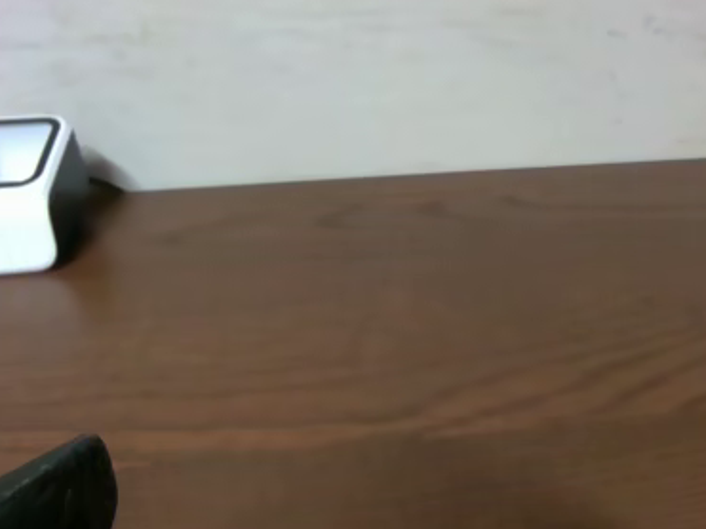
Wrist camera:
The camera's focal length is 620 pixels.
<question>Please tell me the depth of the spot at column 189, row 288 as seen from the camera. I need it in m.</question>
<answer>Approx. 0.458 m.</answer>
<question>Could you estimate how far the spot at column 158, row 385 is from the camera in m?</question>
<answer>Approx. 0.370 m.</answer>
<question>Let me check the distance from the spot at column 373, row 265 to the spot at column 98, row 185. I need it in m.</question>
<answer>Approx. 0.299 m.</answer>
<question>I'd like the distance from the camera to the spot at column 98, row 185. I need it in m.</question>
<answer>Approx. 0.607 m.</answer>
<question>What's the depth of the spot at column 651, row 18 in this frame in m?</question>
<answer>Approx. 0.521 m.</answer>
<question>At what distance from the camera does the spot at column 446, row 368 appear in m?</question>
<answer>Approx. 0.360 m.</answer>
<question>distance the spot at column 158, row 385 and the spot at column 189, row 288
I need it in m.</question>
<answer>Approx. 0.103 m.</answer>
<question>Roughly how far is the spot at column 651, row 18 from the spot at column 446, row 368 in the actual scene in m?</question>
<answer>Approx. 0.385 m.</answer>
